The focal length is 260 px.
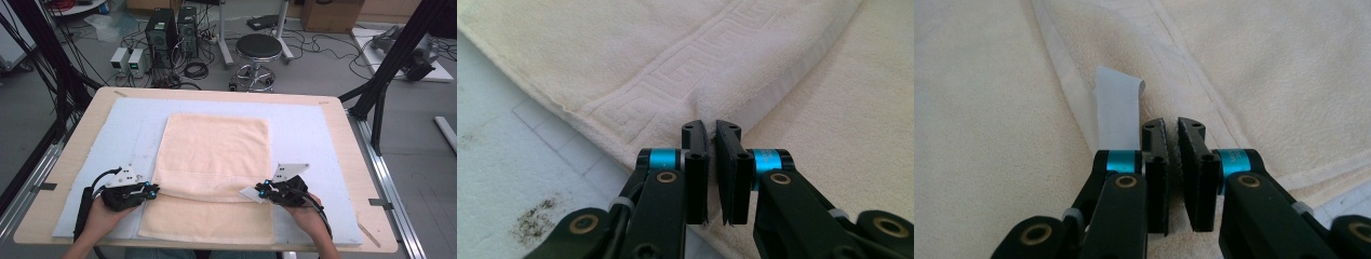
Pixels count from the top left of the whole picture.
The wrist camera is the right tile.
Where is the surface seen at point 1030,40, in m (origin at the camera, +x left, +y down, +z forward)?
(0.080, -0.063, 0.183)

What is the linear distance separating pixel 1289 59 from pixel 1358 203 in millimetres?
98

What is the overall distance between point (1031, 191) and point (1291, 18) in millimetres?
218

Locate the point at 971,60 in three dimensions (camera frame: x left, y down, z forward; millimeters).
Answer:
(116, -46, 174)

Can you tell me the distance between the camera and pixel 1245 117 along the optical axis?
15.0cm

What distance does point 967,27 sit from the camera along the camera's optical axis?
191mm

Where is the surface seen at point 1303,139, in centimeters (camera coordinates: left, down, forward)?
(-9.0, 0.6, 14.3)

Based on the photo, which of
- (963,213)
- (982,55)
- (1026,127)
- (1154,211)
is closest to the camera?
(1154,211)

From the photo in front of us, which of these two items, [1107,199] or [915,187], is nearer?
[1107,199]

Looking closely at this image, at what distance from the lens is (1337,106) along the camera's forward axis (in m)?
0.155

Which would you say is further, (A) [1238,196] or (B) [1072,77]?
(B) [1072,77]

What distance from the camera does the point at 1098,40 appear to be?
0.171 metres

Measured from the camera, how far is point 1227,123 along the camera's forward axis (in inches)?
5.84

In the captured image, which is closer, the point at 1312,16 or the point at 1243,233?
the point at 1243,233

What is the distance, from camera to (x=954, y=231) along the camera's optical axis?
0.118 meters

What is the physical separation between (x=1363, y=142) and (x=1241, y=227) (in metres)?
0.129

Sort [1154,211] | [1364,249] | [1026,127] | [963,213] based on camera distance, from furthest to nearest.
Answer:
[1026,127] → [963,213] → [1154,211] → [1364,249]

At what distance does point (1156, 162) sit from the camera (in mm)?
78

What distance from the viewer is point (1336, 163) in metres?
0.136

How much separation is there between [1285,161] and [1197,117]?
0.170 feet

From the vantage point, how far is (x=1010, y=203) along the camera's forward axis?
0.124 metres

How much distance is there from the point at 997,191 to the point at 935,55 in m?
0.119

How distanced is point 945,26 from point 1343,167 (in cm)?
27.8
